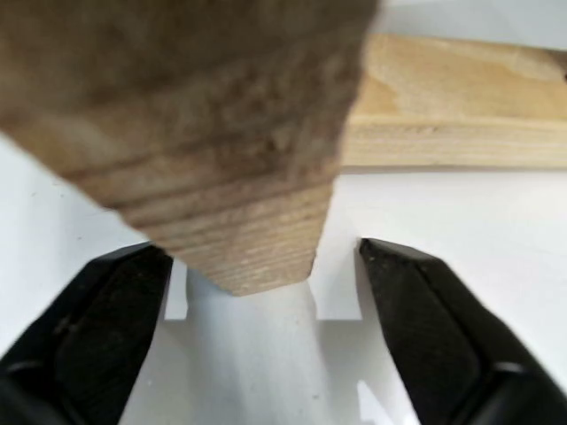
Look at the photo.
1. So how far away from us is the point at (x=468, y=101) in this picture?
approx. 93 millimeters
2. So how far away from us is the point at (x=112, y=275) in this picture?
approx. 65 millimeters
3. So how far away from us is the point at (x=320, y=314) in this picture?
approx. 96 millimeters
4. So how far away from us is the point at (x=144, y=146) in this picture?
approx. 37 millimeters
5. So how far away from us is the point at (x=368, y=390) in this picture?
approx. 87 millimeters
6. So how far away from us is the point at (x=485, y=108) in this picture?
approx. 92 millimeters
